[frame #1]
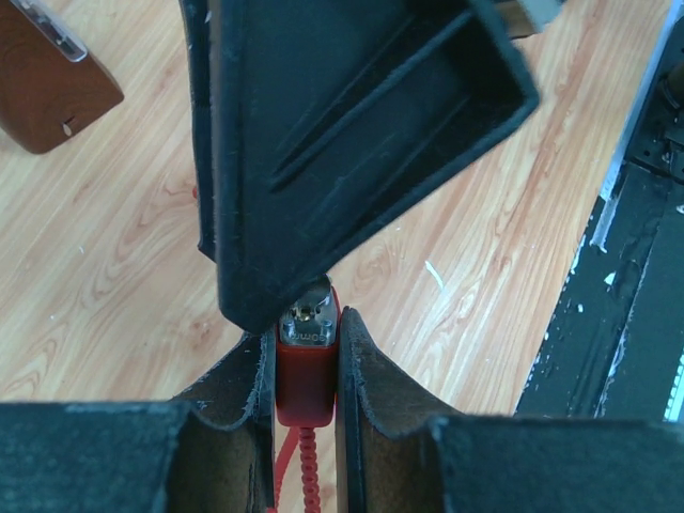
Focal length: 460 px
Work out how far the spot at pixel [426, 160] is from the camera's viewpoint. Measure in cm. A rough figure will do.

10 centimetres.

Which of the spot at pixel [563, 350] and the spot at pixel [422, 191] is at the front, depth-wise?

The spot at pixel [422, 191].

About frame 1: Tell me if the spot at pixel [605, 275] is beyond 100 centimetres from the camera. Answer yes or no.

No.

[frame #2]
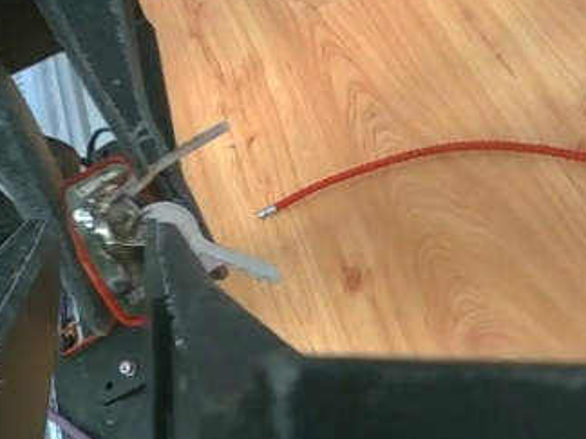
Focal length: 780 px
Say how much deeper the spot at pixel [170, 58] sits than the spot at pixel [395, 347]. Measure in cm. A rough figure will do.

16 centimetres.

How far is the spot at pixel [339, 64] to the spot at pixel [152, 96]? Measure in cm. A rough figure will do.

38 centimetres.

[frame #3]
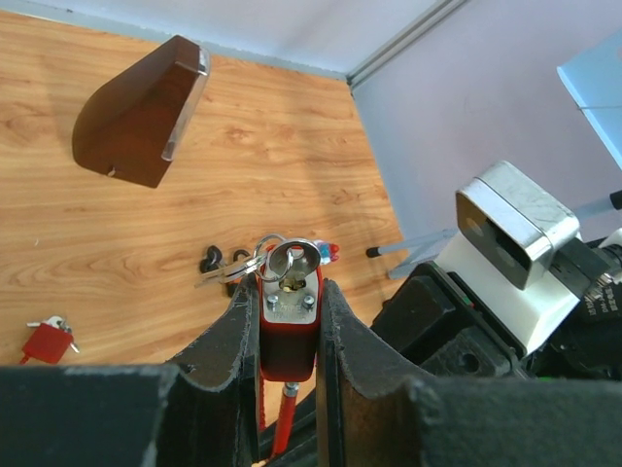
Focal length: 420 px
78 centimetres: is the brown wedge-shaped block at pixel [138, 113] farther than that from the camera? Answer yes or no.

No.

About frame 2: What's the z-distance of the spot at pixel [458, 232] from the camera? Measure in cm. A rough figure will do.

47 centimetres.

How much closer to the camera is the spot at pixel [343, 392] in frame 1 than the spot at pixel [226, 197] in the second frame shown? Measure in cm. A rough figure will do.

44 centimetres.

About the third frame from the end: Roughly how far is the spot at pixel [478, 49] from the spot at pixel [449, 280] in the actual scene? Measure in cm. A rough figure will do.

36 centimetres.

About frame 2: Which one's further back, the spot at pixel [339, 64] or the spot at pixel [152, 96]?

The spot at pixel [339, 64].

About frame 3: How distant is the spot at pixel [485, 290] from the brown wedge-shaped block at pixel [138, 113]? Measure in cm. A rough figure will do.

38 centimetres.

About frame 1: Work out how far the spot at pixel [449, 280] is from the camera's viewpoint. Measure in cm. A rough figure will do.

43 centimetres.

